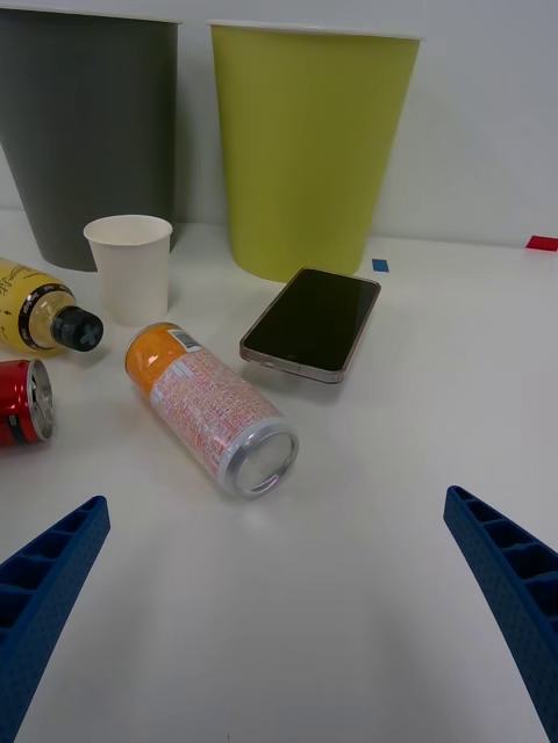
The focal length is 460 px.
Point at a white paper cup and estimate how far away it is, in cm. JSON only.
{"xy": [133, 261], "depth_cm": 36.8}
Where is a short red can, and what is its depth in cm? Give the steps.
Position in the image: (26, 396)
Edges: (26, 361), (26, 442)
Apparent span = 442 − 361 = 81 px
Actual span ≈ 5.0 cm
Depth = focal length × actual span ÷ apparent span = 460 × 5.0 ÷ 81 = 28.4 cm
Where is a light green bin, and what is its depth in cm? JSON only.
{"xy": [307, 141], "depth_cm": 40.7}
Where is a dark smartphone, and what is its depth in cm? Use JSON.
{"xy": [314, 323], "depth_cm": 36.0}
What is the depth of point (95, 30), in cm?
36.8
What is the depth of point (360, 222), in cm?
49.0
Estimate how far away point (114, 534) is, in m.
0.24
